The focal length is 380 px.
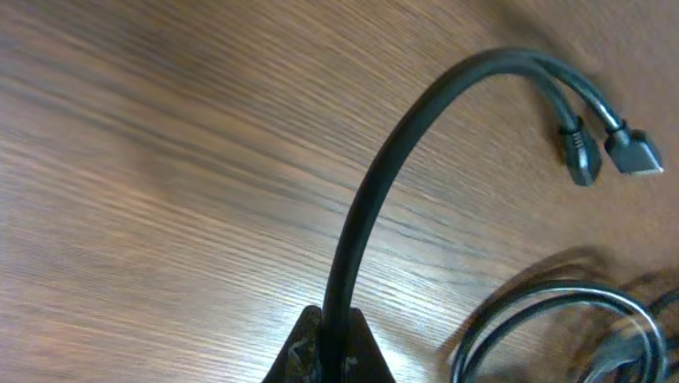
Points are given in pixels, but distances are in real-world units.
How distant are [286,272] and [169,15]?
9.7 cm

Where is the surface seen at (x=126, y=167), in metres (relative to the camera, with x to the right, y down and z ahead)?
(-0.068, -0.008, 0.122)

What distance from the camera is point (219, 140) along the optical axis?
0.129 metres

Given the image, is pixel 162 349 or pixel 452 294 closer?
pixel 162 349

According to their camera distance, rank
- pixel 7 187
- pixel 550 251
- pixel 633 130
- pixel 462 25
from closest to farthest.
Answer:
pixel 7 187
pixel 462 25
pixel 633 130
pixel 550 251

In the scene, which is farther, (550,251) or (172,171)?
(550,251)

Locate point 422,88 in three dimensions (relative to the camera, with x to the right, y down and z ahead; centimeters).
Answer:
(3.1, -3.9, 14.5)

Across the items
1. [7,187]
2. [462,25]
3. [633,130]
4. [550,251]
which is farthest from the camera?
[550,251]

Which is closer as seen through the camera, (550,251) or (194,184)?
(194,184)

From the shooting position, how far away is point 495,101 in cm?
15.7

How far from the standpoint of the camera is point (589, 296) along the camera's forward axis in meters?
0.210

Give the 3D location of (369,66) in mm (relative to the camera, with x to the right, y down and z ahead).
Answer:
(10, -44, 136)

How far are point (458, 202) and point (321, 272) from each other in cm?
6.6

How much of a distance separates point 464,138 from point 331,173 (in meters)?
0.058

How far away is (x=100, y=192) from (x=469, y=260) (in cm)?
15.2

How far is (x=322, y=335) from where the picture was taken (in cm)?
7.8

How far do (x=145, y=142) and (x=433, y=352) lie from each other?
162 millimetres

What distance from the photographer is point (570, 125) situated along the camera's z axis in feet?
0.531

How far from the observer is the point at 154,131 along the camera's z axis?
122mm

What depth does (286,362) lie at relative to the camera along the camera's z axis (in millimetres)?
67

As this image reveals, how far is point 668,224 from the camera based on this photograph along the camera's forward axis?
0.219 m

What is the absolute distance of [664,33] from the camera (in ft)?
0.568
